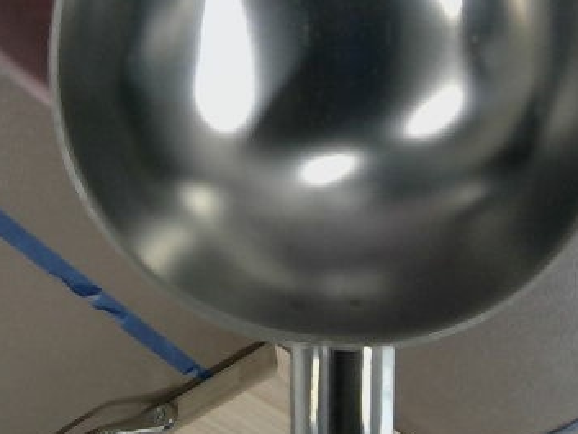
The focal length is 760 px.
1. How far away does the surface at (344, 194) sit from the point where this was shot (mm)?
104 mm
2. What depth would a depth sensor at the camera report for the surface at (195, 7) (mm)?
100 mm
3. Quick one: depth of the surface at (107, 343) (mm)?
350 mm
